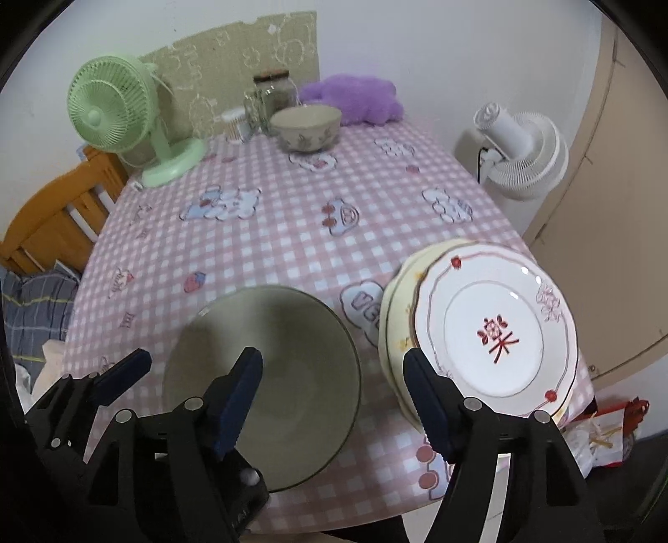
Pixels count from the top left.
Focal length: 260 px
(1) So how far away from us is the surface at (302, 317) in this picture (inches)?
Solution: 6.3 in
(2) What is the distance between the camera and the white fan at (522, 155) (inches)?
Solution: 18.3 in
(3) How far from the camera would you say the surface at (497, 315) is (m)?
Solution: 0.206 m
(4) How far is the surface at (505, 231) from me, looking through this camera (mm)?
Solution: 299 mm
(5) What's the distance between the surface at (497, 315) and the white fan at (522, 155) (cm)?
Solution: 56.1 cm
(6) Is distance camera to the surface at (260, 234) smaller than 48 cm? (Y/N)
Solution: Y
